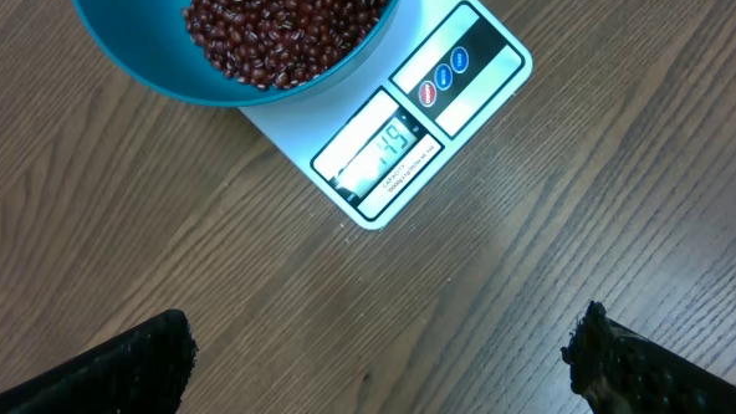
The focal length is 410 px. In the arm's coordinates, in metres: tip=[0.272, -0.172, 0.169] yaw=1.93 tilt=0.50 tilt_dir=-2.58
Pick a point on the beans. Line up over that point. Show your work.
Beans: at (284, 18)
Going straight down, the gripper lands at: (417, 251)
Error right in the image: about -0.071 m
Error up in the image: about 0.132 m
Image right, in the arm's axes = (cos(yaw), sin(yaw)) = (cos(1.93), sin(1.93)) = (-0.352, 0.936)
Image up, in the arm's axes = (-sin(yaw), cos(yaw)) = (-0.936, -0.352)
Move = error right * image right + error up * image up = -0.071 * (-0.352, 0.936) + 0.132 * (-0.936, -0.352) = (-0.099, -0.113) m
Target = tip + move = (0.272, -0.172) + (-0.099, -0.113) = (0.173, -0.285) m
Length of the move = sqrt((-0.099)^2 + (-0.113)^2) = 0.150 m
Lined up before moving (within 0.02 m)? 0.150 >= 0.02, so no
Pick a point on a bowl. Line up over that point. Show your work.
Bowl: at (129, 66)
Going straight down, the gripper lands at: (417, 251)
Error right in the image: about -0.128 m
Error up in the image: about 0.093 m
Image right, in the arm's axes = (cos(yaw), sin(yaw)) = (cos(1.93), sin(1.93)) = (-0.352, 0.936)
Image up, in the arm's axes = (-sin(yaw), cos(yaw)) = (-0.936, -0.352)
Move = error right * image right + error up * image up = -0.128 * (-0.352, 0.936) + 0.093 * (-0.936, -0.352) = (-0.042, -0.153) m
Target = tip + move = (0.272, -0.172) + (-0.042, -0.153) = (0.230, -0.325) m
Length of the move = sqrt((-0.042)^2 + (-0.153)^2) = 0.159 m
Lined up before moving (within 0.02 m)? 0.159 >= 0.02, so no
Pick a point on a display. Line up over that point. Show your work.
Display: at (383, 153)
Going straight down, the gripper lands at: (417, 251)
Error right in the image: about -0.021 m
Error up in the image: about 0.063 m
Image right, in the arm's axes = (cos(yaw), sin(yaw)) = (cos(1.93), sin(1.93)) = (-0.352, 0.936)
Image up, in the arm's axes = (-sin(yaw), cos(yaw)) = (-0.936, -0.352)
Move = error right * image right + error up * image up = -0.021 * (-0.352, 0.936) + 0.063 * (-0.936, -0.352) = (-0.052, -0.042) m
Target = tip + move = (0.272, -0.172) + (-0.052, -0.042) = (0.220, -0.214) m
Length of the move = sqrt((-0.052)^2 + (-0.042)^2) = 0.067 m
Lined up before moving (within 0.02 m)? 0.067 >= 0.02, so no
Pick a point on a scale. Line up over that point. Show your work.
Scale: at (476, 85)
Going straight down, the gripper lands at: (417, 251)
Error right in the image: about 0.037 m
Error up in the image: about 0.106 m
Image right, in the arm's axes = (cos(yaw), sin(yaw)) = (cos(1.93), sin(1.93)) = (-0.352, 0.936)
Image up, in the arm's axes = (-sin(yaw), cos(yaw)) = (-0.936, -0.352)
Move = error right * image right + error up * image up = 0.037 * (-0.352, 0.936) + 0.106 * (-0.936, -0.352) = (-0.112, -0.003) m
Target = tip + move = (0.272, -0.172) + (-0.112, -0.003) = (0.160, -0.175) m
Length of the move = sqrt((-0.112)^2 + (-0.003)^2) = 0.112 m
Lined up before moving (within 0.02 m)? 0.112 >= 0.02, so no
